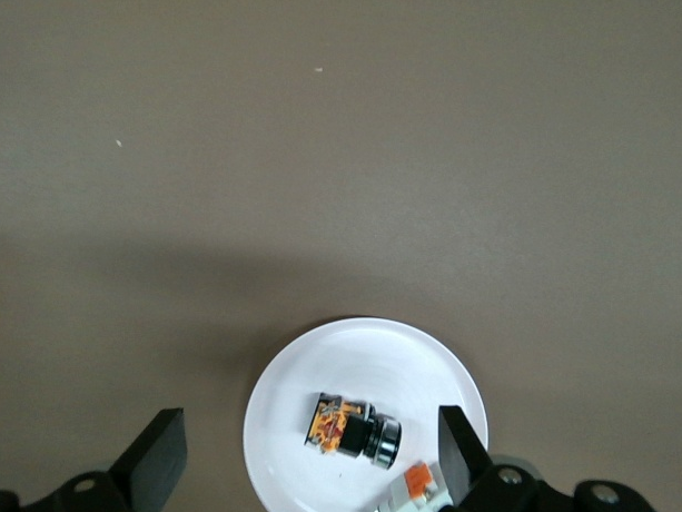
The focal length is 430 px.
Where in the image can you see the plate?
[304,377]

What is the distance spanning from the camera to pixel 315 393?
13.23 inches

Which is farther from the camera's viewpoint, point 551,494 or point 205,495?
point 205,495

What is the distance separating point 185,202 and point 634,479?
42.0cm

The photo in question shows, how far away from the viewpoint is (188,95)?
1.100 feet

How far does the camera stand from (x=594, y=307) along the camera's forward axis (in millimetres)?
338

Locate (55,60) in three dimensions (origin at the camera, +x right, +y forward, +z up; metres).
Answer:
(-0.225, 0.335, 0.154)

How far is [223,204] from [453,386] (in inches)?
8.99

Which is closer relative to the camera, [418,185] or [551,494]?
[551,494]

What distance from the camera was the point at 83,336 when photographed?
0.340 metres

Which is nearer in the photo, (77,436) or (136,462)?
(136,462)

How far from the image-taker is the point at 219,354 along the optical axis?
34.0cm

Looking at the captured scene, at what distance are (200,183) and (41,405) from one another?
8.67 inches

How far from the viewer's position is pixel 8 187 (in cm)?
33.8

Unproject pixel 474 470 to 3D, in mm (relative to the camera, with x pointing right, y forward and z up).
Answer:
(35, 113, -57)

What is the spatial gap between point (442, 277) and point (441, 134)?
4.41 inches

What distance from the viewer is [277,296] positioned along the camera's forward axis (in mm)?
339

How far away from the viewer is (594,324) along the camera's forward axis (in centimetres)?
33.8
